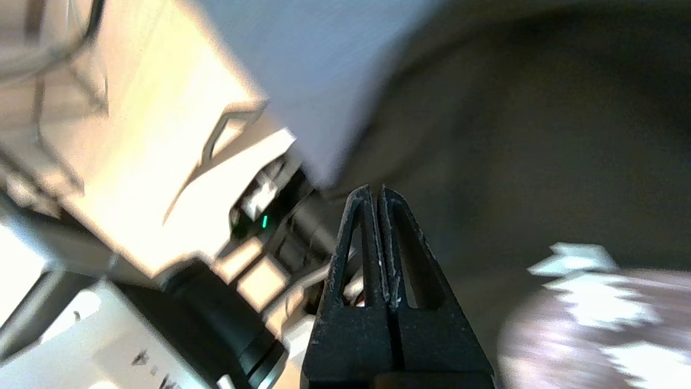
A string stretched from pixel (x=479, y=279) to the black fabric near (x=540, y=135) would measure 2.9 in.
The distance from the camera to the black fabric near (x=540, y=135) is 4.9 in.
In this image, the depth of pixel (x=293, y=205) is roughly 27.7 in.
Out of pixel (x=690, y=104) and pixel (x=312, y=18), closest to the camera is pixel (x=690, y=104).
Measured point to point, pixel (x=293, y=205) and pixel (x=555, y=163) are 23.9 in apart.
